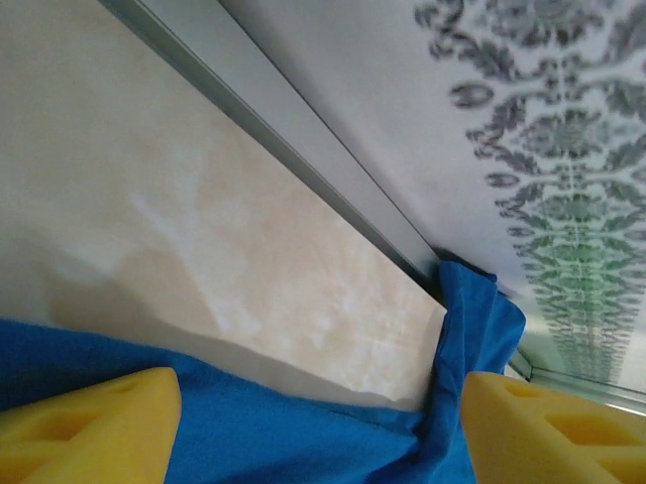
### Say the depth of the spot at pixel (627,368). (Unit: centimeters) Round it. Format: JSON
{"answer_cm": 50}

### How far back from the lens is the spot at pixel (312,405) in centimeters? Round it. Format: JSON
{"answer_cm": 14}

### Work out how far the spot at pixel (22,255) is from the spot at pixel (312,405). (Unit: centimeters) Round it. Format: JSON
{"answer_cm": 10}

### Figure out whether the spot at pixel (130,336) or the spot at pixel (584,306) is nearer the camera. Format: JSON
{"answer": "spot at pixel (130,336)"}

